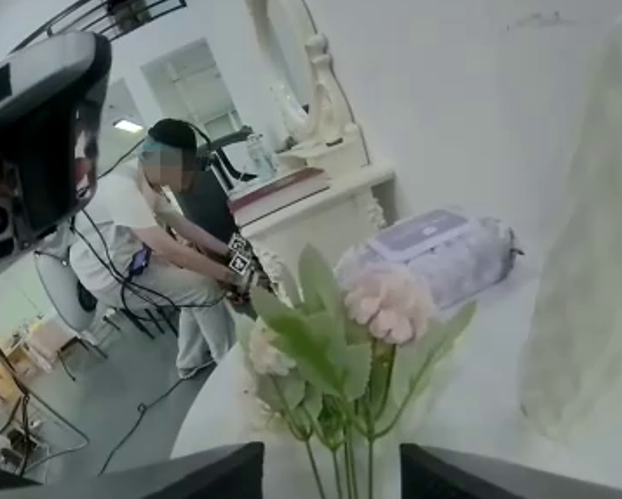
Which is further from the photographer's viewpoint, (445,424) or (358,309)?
(445,424)

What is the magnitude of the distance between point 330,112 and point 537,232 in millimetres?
733

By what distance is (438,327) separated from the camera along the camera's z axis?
0.373 ft

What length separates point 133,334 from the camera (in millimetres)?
2476

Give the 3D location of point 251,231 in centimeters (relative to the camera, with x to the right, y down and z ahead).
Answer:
(-15.8, -5.1, 71.4)

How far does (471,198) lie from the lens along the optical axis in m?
0.505

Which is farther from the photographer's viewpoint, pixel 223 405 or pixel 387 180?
pixel 387 180

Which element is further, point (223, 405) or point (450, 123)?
point (450, 123)

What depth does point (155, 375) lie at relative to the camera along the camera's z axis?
171.5 cm

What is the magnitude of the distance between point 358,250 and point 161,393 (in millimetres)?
1935

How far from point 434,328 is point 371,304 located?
0.124 ft

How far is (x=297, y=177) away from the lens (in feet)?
2.581

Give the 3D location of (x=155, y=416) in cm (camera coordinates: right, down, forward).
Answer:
(-104.1, 101.5, 134.4)

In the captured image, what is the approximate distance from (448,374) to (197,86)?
18.022 ft

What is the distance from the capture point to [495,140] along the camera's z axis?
0.399 m

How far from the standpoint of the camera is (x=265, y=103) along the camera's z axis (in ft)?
5.165

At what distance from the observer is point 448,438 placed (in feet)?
0.403

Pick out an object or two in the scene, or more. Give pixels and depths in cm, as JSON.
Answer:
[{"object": "flowers", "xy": [352, 314], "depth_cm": 10.8}]
